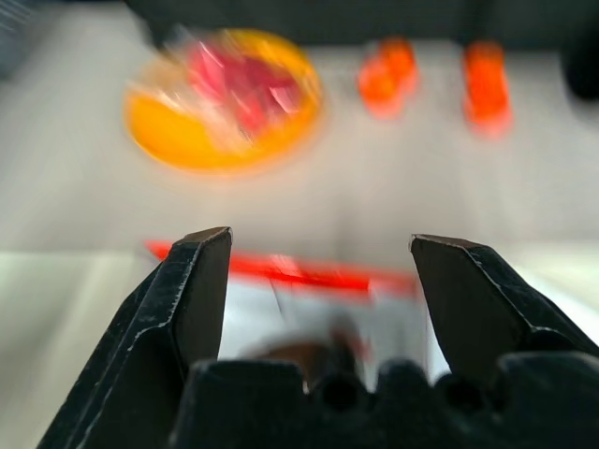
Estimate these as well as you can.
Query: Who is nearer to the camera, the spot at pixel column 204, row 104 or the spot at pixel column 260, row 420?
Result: The spot at pixel column 260, row 420.
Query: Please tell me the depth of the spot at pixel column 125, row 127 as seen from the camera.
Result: 36.3cm.
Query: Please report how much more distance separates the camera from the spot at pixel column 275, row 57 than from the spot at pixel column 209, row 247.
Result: 30.2cm.
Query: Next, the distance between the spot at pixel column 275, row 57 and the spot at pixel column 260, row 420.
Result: 38.8cm.
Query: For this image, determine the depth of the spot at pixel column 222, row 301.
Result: 8.7cm.
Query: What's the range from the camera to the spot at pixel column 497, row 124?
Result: 32.8cm.
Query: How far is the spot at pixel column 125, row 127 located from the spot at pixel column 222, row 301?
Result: 33.3cm.
